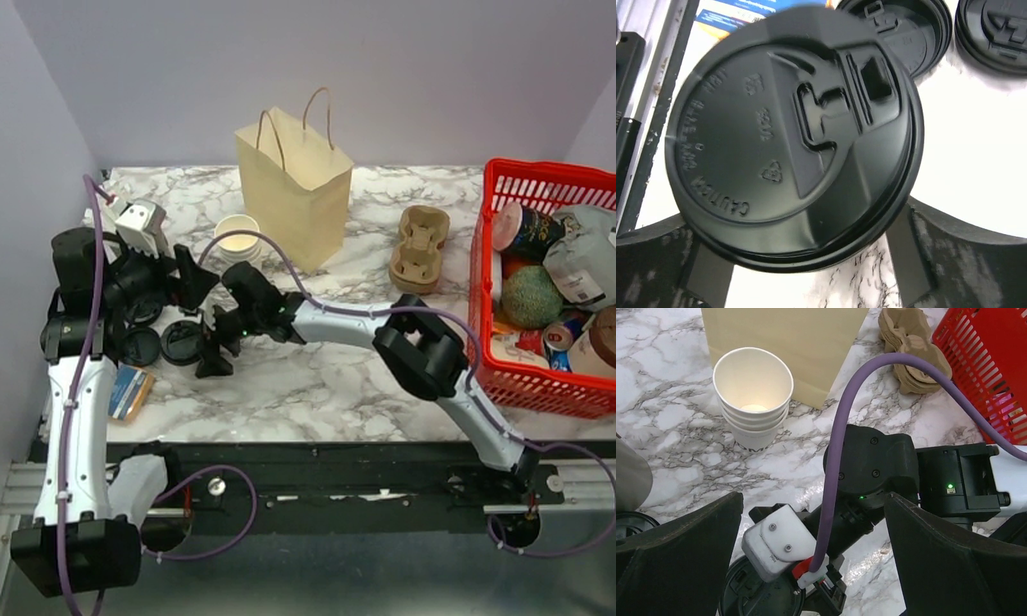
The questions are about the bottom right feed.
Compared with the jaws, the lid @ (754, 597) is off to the left.
